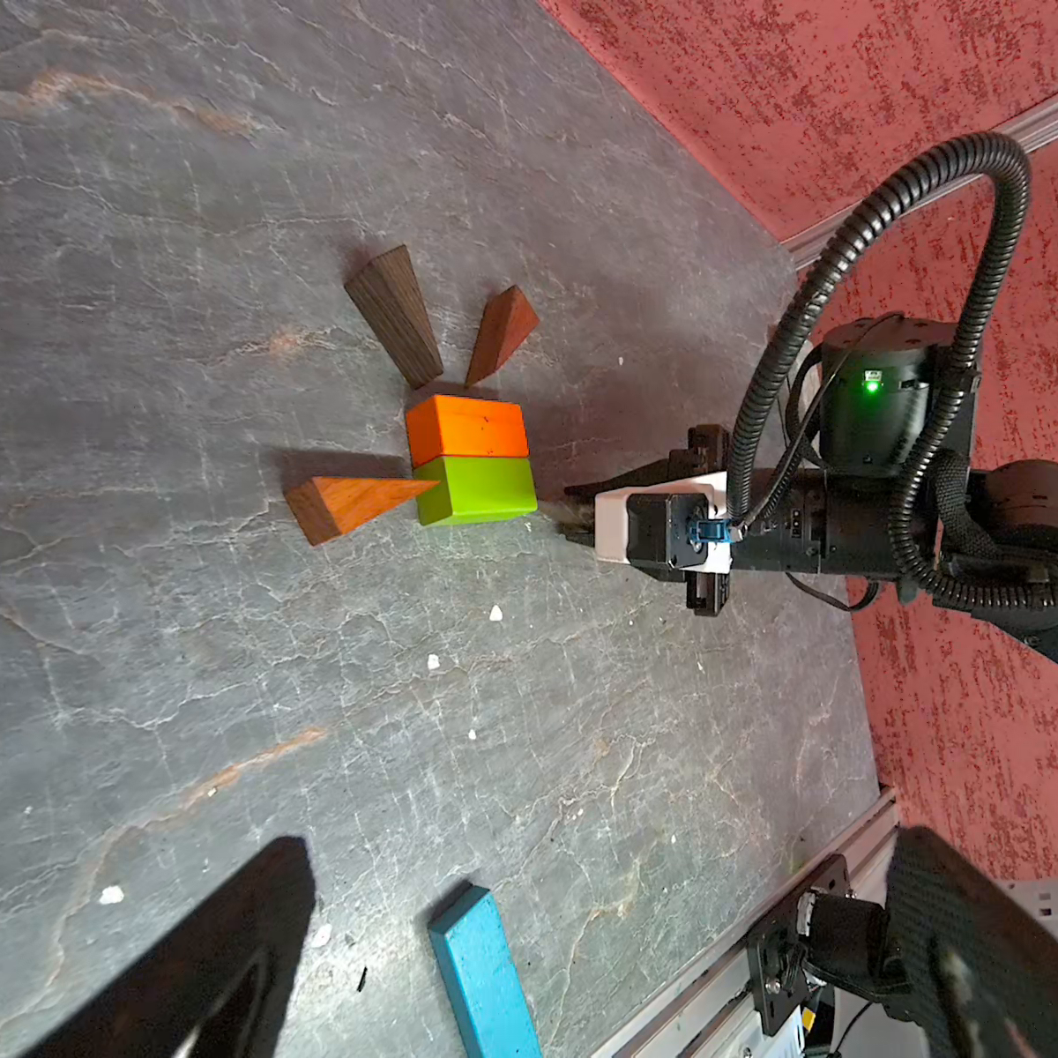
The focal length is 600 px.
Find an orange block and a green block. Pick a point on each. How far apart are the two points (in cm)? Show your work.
Orange block: pixel (452, 424), depth ≈ 31.2 cm
Green block: pixel (488, 490), depth ≈ 32.1 cm
Difference in the image plane ≈ 3.6 cm
Depth difference = 32.1 - 31.2 = 0.9 cm
Distance = √(difference in the image plane² + depth difference²) = √(3.6² + 0.9²) = 3.7 cm
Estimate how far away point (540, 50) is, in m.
0.486
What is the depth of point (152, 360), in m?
0.239
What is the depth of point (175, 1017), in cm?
6.6
